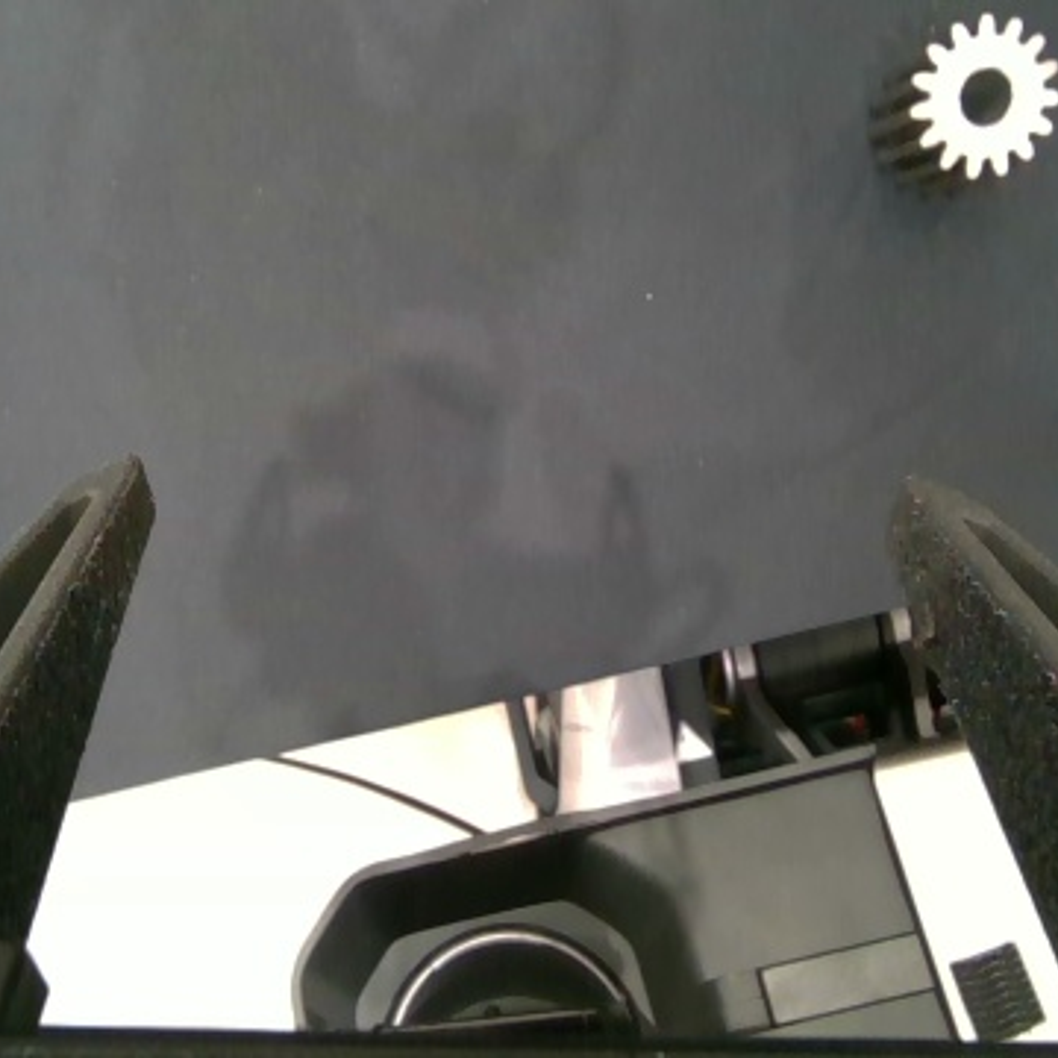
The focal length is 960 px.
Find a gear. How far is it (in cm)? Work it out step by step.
Pixel: (959, 116)
Endpoints: (927, 66), (1026, 157)
Size in pixels = sqrt((1026 - 927)**2 + (157 - 66)**2) = 134 px
Real size ~ 3.8 cm
Distance from the camera = focal length * real size / size in pixels = 960 * 3.8 / 134 = 27.2 cm
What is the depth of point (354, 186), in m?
0.281
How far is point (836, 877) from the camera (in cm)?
36.1
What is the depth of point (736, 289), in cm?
29.2
